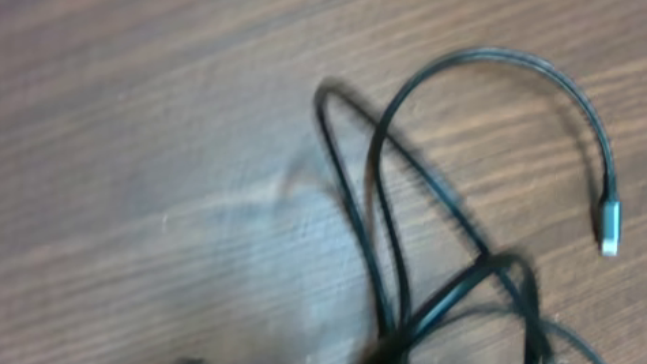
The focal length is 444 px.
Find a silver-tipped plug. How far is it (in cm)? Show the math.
Position in the image: (606, 236)
Opposite edges: (609, 256), (613, 201)
Apparent span = √((613 - 609)² + (256 - 201)²) = 55 px
Real span ≈ 3.0 cm
Depth = focal length × real span / apparent span = 444 × 3.0 / 55 = 24.2 cm
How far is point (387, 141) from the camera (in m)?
0.23
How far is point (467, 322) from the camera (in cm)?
21.8
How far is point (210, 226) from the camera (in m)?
0.20
